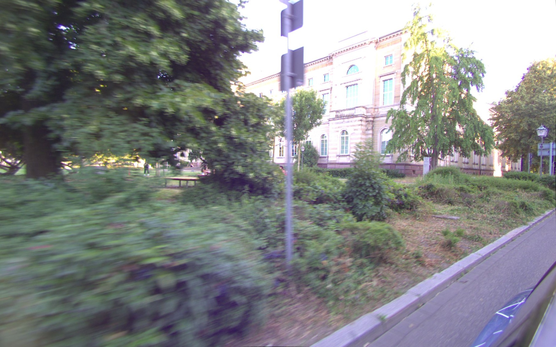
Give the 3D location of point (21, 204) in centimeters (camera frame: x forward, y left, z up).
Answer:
(349, 307, -40)

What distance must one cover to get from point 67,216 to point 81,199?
25.5 inches

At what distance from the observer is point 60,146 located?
4072mm

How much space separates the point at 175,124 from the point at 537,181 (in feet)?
62.5

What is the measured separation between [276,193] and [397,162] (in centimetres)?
3275

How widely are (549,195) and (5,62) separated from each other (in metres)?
18.4

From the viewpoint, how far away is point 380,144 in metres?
37.6

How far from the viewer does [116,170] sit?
3737 mm

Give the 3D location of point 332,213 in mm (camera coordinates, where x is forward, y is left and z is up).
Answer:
(7030, -1417, -1026)

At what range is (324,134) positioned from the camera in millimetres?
44815

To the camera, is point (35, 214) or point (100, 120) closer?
point (35, 214)

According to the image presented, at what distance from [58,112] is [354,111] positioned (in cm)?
3941

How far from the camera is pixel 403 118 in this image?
2903 cm

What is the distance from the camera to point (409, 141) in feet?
97.3

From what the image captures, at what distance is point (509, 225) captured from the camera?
24.6 feet

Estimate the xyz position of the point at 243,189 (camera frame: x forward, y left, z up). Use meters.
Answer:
(6.37, 0.69, -0.41)

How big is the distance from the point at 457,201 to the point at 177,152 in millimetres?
9727

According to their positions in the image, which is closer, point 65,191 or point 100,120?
point 65,191

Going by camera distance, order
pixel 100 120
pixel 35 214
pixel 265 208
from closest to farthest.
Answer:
pixel 35 214
pixel 100 120
pixel 265 208

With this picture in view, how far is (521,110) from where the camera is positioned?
1187 inches

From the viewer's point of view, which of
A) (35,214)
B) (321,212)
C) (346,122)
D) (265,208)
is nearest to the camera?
(35,214)

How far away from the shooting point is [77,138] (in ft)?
14.2

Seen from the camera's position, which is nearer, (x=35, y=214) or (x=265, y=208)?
(x=35, y=214)
